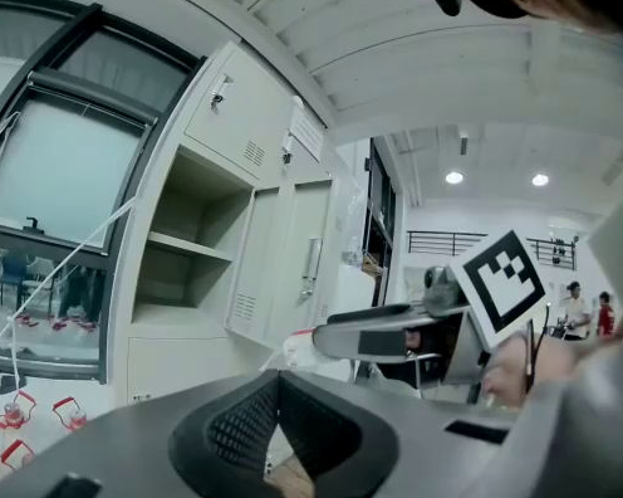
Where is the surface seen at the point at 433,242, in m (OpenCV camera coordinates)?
(4.235, -0.326, 6.249)

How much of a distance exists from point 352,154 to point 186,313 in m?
2.615

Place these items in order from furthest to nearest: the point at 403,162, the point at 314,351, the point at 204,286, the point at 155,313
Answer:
1. the point at 403,162
2. the point at 204,286
3. the point at 155,313
4. the point at 314,351

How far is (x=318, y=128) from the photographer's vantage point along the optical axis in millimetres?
856

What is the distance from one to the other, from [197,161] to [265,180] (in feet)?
0.715

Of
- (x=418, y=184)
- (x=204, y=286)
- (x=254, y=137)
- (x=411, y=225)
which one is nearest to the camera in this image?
(x=254, y=137)

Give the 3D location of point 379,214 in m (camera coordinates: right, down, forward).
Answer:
(1.700, -0.871, 4.738)

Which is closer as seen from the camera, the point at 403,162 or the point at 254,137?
the point at 254,137

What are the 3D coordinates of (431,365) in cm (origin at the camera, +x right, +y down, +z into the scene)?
(10.9, 9.6, 13.8)

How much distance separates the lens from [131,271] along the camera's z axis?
0.892ft

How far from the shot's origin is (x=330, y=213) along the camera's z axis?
0.427m

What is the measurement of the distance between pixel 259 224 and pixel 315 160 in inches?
19.19

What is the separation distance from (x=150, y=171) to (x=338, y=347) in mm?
488

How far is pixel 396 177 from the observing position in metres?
5.612

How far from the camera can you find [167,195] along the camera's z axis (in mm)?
654

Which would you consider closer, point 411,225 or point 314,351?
point 314,351

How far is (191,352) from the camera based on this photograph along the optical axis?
36.7 centimetres

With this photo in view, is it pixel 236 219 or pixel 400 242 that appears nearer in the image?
pixel 236 219

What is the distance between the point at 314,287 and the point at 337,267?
0.654 m

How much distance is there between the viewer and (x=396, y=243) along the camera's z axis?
20.279 ft

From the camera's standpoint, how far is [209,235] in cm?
68.5

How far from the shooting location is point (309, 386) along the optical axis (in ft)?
0.249

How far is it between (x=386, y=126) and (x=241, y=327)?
200.3 centimetres
